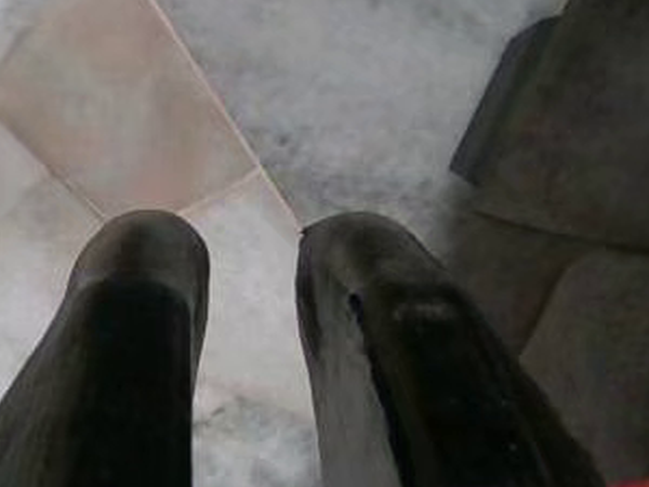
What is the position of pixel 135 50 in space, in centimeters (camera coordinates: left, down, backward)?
(14.0, -14.0, -62.0)

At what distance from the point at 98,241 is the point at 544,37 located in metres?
0.628

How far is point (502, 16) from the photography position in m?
0.715

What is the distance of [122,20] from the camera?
0.613 m

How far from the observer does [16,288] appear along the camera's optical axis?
2.027 feet

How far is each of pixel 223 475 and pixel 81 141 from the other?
0.284 metres

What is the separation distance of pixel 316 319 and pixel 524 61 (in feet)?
2.017

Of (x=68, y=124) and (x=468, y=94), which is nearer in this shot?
(x=68, y=124)

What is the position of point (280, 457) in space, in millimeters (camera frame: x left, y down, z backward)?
(39, 171, -706)

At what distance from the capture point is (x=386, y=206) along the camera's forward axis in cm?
70.7

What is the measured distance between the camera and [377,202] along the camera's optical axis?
704 mm

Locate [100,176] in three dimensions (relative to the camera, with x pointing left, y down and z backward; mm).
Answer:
(167, -48, -626)

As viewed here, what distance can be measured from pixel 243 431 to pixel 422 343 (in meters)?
0.640

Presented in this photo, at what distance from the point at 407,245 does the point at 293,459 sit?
64.6 cm

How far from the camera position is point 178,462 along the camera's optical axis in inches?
2.46

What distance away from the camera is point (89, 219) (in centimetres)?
62.9

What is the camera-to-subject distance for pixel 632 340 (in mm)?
424

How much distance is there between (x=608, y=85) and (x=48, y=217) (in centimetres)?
38.5

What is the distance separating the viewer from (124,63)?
61.9cm
